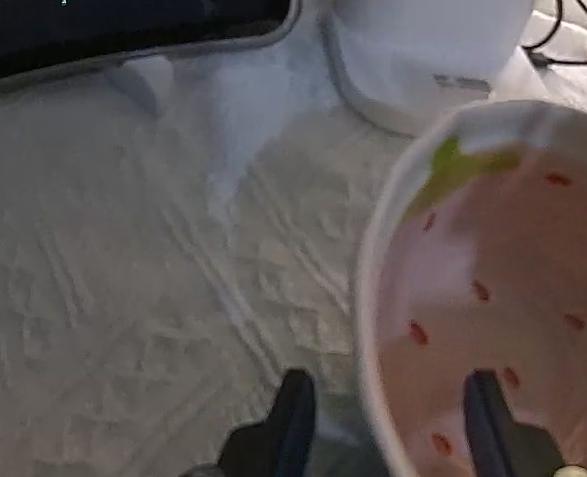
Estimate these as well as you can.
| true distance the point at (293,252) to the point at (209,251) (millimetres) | 26 |
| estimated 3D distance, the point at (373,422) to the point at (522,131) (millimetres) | 88 |
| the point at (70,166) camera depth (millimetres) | 165 |
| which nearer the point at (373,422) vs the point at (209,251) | point at (373,422) |
